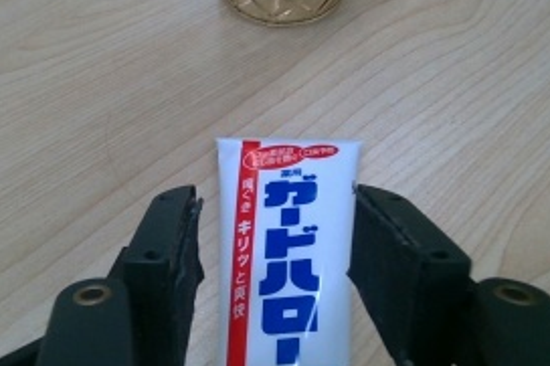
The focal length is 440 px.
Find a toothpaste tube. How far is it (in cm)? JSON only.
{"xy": [288, 178], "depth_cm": 17.0}
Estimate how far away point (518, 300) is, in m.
0.067
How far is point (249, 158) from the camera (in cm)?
17.7
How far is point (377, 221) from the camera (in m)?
0.089
